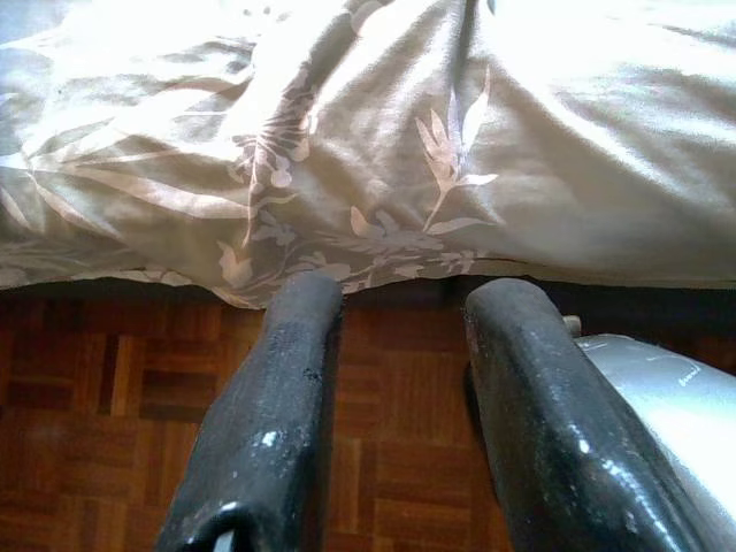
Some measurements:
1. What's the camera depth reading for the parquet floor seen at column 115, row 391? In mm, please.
about 823 mm
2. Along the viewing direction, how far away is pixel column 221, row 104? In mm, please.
about 277 mm
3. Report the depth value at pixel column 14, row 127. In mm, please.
about 303 mm
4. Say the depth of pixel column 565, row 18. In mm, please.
about 242 mm
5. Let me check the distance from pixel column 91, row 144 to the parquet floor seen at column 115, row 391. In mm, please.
about 667 mm
